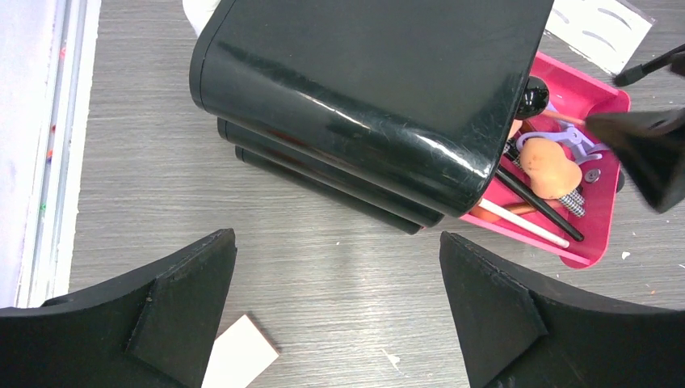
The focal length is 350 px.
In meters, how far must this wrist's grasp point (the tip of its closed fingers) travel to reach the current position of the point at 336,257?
0.218

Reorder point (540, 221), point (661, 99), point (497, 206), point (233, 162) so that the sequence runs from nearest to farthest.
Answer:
1. point (497, 206)
2. point (540, 221)
3. point (233, 162)
4. point (661, 99)

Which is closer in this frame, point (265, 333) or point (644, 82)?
point (265, 333)

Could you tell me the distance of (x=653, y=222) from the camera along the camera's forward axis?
1.276 feet

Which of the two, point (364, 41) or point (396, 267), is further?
point (396, 267)

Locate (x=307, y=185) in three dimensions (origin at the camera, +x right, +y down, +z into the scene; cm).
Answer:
(-3.5, -1.1, 34.5)

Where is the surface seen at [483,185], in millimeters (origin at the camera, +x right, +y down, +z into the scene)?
(80, -6, 198)

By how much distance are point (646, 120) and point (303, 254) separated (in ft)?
0.945

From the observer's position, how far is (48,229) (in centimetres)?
38.5

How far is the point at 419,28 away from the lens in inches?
8.28

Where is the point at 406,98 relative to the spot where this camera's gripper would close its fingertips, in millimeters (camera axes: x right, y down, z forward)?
(39, -74, 51)

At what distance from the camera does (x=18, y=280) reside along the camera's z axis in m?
0.379

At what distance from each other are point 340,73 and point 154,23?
328mm

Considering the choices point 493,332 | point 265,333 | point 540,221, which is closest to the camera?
point 493,332

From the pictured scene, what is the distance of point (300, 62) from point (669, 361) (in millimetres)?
195

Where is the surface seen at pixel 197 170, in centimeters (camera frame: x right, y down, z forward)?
(-15.5, -2.7, 37.3)

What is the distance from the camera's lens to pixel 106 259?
0.349 meters

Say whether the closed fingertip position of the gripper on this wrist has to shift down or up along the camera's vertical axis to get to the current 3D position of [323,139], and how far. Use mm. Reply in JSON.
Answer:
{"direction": "up", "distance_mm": 52}

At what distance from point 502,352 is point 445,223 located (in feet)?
0.960

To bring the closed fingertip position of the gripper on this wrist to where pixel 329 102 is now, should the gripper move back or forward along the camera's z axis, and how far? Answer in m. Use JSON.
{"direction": "forward", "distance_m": 0.050}

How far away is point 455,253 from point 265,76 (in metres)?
0.143

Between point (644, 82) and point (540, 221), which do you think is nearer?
point (540, 221)

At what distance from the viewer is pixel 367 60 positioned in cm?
20.4

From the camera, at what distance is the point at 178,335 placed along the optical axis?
0.321ft

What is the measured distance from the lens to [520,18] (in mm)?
216

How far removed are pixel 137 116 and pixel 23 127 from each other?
14.6cm

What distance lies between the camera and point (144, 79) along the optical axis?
0.391 metres
